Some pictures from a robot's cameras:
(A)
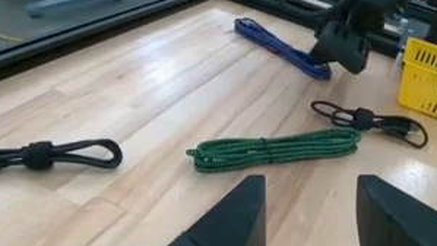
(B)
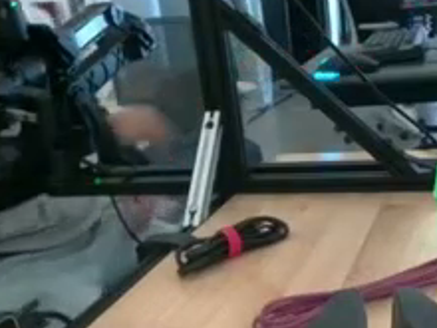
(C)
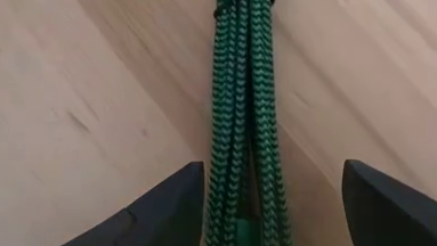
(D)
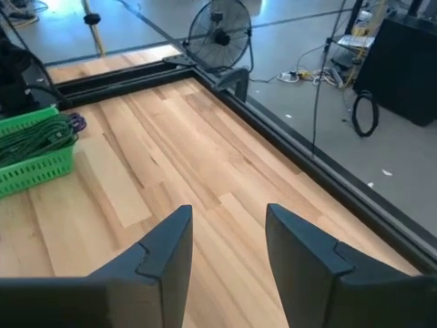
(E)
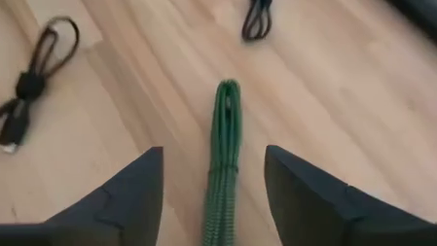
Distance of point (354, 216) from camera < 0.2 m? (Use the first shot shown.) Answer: Nope.
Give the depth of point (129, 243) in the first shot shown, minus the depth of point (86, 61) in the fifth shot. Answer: 0.047 m.
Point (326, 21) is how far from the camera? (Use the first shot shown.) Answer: Around 0.488 m.
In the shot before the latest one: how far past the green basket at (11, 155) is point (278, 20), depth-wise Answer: Around 3.209 m.
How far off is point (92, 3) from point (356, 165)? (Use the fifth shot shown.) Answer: Around 0.260 m.
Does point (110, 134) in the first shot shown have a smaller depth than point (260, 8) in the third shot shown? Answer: Nope.
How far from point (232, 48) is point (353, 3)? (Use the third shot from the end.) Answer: Around 0.051 m.
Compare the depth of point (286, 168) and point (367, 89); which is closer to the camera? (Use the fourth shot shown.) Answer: Point (286, 168).
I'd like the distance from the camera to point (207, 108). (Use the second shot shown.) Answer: Around 0.802 m.
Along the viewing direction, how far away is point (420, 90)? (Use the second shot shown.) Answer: Around 1.197 m.
